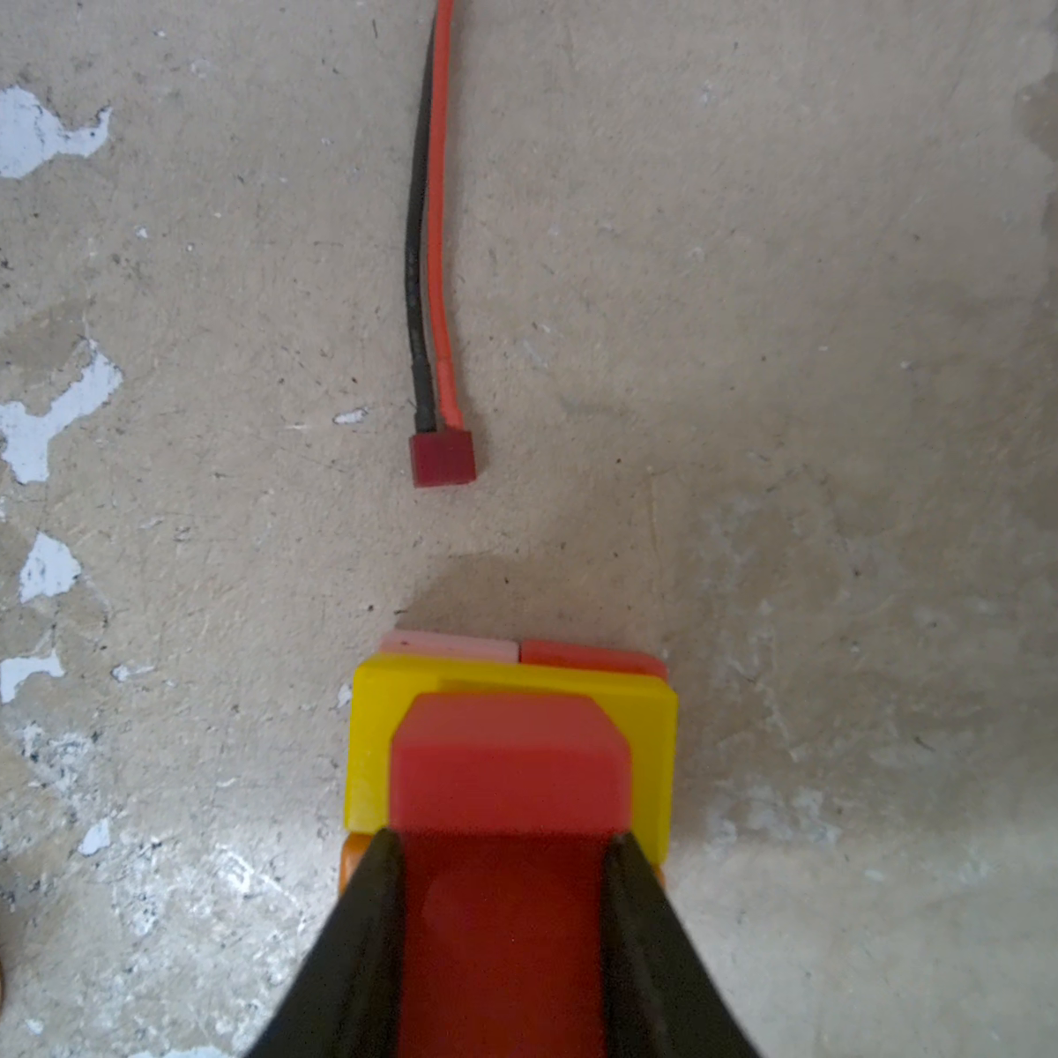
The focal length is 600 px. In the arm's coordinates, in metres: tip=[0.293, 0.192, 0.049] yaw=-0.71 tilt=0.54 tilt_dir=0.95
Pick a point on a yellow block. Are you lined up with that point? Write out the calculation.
Yellow block: pixel (391, 677)
Where the gripper would land: (486, 866)
Offset right in the picture ~ -0.017 m
Offset up in the picture ~ 0.025 m
Picture right, in the arm's axes = (cos(yaw), sin(yaw)) = (cos(-0.71), sin(-0.71)) = (0.758, -0.652)
Picture up, in the arm's axes = (-sin(yaw), cos(yaw)) = (0.652, 0.758)
Move = offset right * picture right + offset up * picture up = -0.017 * (0.758, -0.652) + 0.025 * (0.652, 0.758) = (0.003, 0.030) m
Target = tip + move = (0.293, 0.192) + (0.003, 0.030) = (0.296, 0.222) m
Length of the move = sqrt(0.003**2 + 0.030**2) = 0.030 m
Lined up (within 0.02 m)? 0.030 >= 0.02, so no
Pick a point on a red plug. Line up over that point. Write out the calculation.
Red plug: pixel (444, 460)
Where the gripper would land: (486, 866)
Offset right in the picture ~ -0.010 m
Offset up in the picture ~ 0.065 m
Picture right, in the arm's axes = (cos(yaw), sin(yaw)) = (cos(-0.71), sin(-0.71)) = (0.758, -0.652)
Picture up, in the arm's axes = (-sin(yaw), cos(yaw)) = (0.652, 0.758)
Move = offset right * picture right + offset up * picture up = -0.010 * (0.758, -0.652) + 0.065 * (0.652, 0.758) = (0.035, 0.056) m
Target = tip + move = (0.293, 0.192) + (0.035, 0.056) = (0.328, 0.248) m
Length of the move = sqrt(0.035**2 + 0.056**2) = 0.066 m
Lined up to begin with (within 0.02 m)? 0.066 >= 0.02, so no
